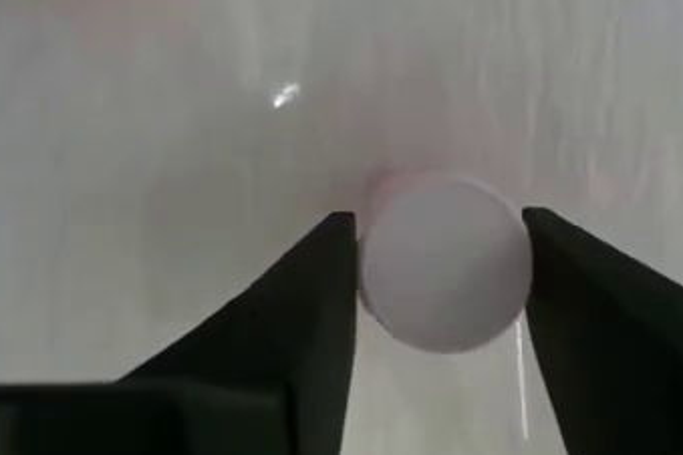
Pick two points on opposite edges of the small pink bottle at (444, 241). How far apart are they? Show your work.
Real span ≈ 2.6 cm
Edge pixels: (444, 172), (444, 353)
Span in pixels = 353 - 172 = 181 px
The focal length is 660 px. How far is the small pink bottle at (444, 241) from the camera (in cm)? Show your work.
Distance = focal length · real span / span in pixels = 660 · 2.6 / 181 = 9.5 cm
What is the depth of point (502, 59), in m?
0.158
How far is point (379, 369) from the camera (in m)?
0.157
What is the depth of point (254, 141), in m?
0.155
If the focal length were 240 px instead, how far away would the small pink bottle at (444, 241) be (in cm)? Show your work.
Distance = focal length · real span / span in pixels = 240 · 2.6 / 181 = 3.4 cm
